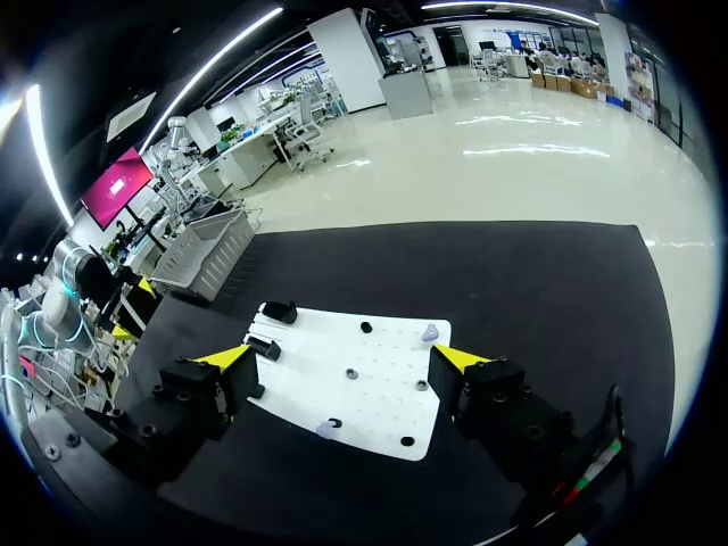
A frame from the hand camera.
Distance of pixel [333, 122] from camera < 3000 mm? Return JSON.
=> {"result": false}
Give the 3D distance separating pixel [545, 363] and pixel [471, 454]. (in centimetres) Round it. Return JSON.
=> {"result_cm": 12}
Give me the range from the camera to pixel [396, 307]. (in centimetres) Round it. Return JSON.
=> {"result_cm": 30}
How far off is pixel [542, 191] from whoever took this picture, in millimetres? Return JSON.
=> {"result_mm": 1296}
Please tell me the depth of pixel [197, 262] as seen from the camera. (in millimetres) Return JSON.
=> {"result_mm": 644}
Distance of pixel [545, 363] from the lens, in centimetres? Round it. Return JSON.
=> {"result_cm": 17}
